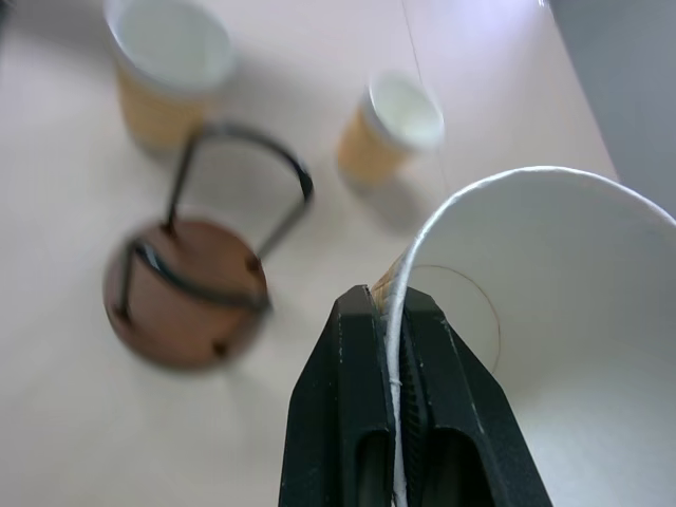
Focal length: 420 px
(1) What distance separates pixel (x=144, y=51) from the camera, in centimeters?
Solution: 28.7 centimeters.
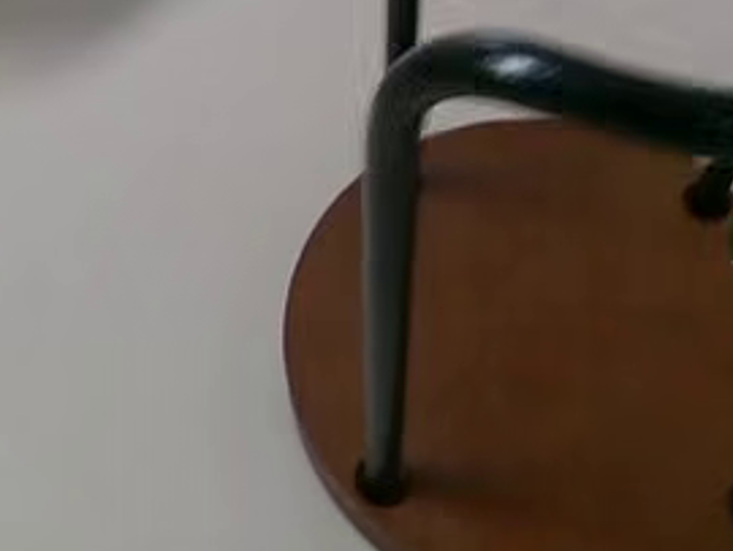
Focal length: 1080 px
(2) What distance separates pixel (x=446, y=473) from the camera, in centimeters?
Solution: 20.5 centimeters.
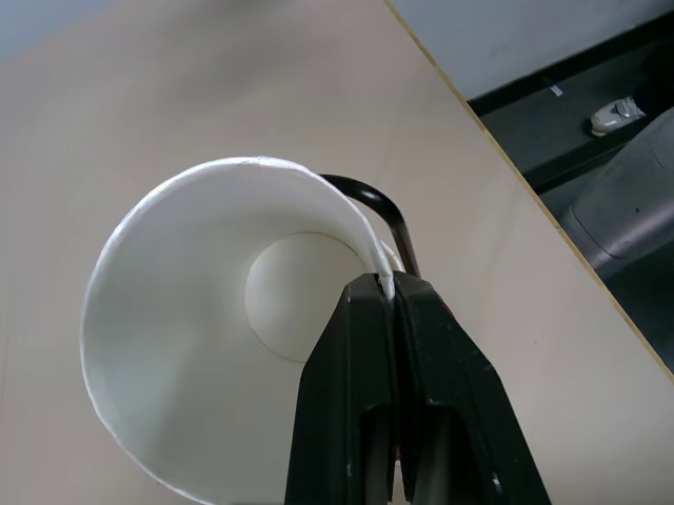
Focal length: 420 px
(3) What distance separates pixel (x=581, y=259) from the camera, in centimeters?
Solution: 23.8 centimeters.
